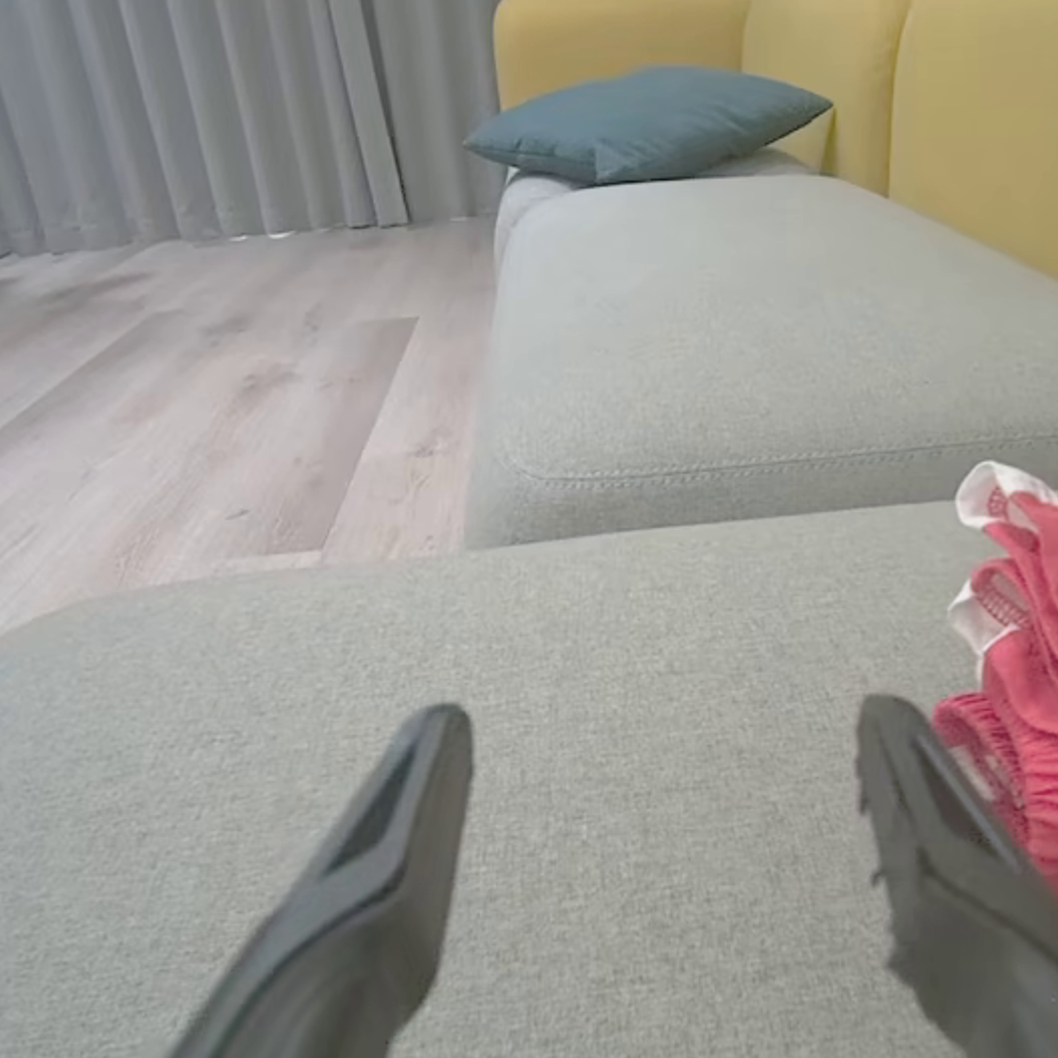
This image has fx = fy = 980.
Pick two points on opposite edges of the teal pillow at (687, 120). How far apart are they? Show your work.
True size ≈ 63.3 cm
Edges: (470, 136), (824, 111)
Apparent size = √((824 − 470)² + (136 − 111)²) = 355 px
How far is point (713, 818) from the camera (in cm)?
28.5
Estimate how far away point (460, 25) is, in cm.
321.2
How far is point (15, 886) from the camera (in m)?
0.29
